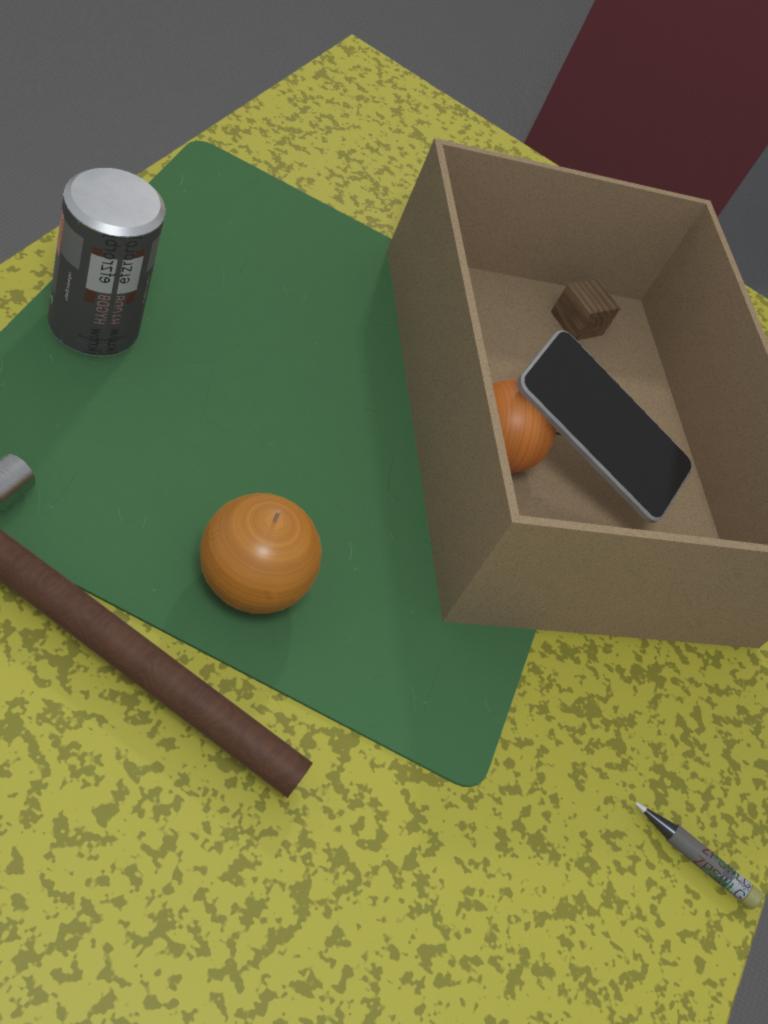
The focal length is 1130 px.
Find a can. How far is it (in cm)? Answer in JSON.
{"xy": [104, 260], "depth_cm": 74.7}
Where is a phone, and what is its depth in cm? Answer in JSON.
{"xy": [605, 425], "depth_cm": 84.9}
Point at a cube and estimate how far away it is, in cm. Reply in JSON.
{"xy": [585, 309], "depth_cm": 98.2}
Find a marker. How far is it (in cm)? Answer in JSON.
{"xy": [706, 860], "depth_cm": 72.6}
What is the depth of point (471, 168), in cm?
93.3
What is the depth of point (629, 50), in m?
2.228
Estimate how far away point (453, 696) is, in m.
0.750
